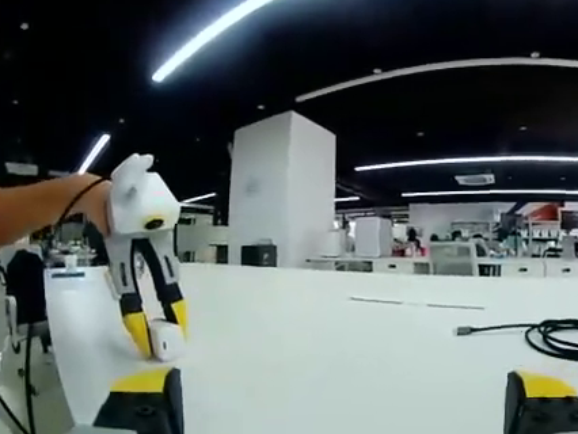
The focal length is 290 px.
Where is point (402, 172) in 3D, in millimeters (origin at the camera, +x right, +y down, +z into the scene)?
(2203, -916, 5301)

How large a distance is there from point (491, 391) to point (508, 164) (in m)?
5.93

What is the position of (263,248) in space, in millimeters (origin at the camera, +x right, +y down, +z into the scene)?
(-299, 371, 3361)

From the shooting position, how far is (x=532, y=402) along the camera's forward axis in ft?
0.18

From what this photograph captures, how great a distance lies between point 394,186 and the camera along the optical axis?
18.105 ft

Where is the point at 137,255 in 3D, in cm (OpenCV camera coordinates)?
(-18.8, 4.1, 31.5)

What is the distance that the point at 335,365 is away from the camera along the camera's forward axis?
0.866 feet

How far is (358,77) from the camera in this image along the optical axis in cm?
296.2

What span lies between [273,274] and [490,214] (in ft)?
18.02

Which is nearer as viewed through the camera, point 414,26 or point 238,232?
point 414,26

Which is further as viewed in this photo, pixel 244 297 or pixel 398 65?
pixel 398 65

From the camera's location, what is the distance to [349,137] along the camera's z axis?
15.344 ft

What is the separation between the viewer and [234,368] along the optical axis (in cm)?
26.0

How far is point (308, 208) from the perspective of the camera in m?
3.84

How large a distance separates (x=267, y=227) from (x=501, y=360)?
349.5cm

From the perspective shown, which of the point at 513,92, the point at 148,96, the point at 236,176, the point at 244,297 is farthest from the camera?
the point at 236,176

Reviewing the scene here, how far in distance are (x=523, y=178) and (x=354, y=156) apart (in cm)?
364.1

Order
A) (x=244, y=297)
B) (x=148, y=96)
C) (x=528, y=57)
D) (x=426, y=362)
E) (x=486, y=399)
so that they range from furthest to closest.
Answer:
(x=148, y=96), (x=528, y=57), (x=244, y=297), (x=426, y=362), (x=486, y=399)

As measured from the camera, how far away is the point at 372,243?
2.81 meters

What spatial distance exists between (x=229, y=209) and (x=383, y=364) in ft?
13.19

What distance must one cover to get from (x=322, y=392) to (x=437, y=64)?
3.25 meters

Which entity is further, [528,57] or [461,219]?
[461,219]

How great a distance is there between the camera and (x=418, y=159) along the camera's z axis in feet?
16.02
